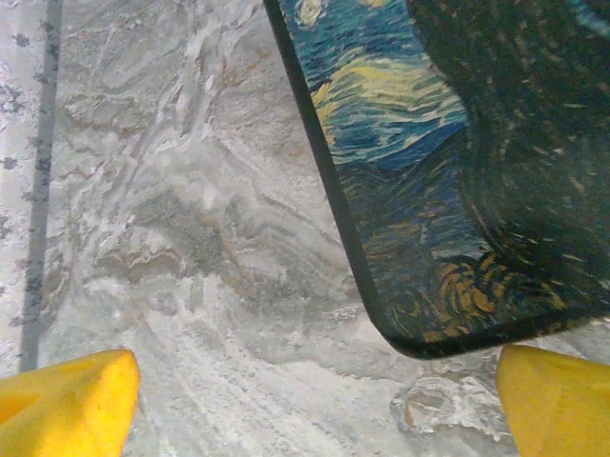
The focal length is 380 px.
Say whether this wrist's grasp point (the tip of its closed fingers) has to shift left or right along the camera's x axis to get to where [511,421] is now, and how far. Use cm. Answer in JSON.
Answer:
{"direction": "right", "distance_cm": 4.6}

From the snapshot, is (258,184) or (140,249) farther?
(140,249)

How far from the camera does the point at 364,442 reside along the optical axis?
0.588 feet

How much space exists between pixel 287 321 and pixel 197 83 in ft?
0.55

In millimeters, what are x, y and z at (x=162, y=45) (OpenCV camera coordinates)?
(-107, -134, 269)

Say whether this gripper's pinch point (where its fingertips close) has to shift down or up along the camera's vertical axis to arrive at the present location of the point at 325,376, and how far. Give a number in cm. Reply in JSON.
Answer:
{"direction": "down", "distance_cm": 4.0}

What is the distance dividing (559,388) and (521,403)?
0.01 meters

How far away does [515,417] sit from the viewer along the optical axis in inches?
3.36

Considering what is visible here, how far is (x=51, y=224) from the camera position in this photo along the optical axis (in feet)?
1.03

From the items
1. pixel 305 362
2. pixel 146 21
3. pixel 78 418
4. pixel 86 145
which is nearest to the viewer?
pixel 78 418

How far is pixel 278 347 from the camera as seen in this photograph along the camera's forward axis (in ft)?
0.67

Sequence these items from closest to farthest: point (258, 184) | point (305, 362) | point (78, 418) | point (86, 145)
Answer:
point (78, 418) → point (305, 362) → point (258, 184) → point (86, 145)

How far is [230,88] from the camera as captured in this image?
236 millimetres

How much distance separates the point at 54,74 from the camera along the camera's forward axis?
37.3cm

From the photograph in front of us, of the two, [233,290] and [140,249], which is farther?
[140,249]

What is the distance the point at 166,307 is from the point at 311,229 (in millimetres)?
117

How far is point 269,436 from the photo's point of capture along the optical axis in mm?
203

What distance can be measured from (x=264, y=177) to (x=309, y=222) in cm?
4.0

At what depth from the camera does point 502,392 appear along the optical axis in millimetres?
89

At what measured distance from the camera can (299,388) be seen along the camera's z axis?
7.75 inches

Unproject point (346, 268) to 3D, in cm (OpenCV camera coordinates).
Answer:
(1.9, 2.0, 19.1)

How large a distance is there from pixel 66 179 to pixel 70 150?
0.02 metres

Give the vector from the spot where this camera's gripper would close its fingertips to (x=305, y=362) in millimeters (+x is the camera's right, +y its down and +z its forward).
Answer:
(-4, 35, 104)

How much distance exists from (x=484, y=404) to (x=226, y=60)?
23.8cm

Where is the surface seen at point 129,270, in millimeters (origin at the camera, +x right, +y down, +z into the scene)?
(-129, 30, 265)

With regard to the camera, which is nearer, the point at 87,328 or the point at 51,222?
the point at 87,328

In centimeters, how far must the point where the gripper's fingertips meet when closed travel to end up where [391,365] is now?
9.6
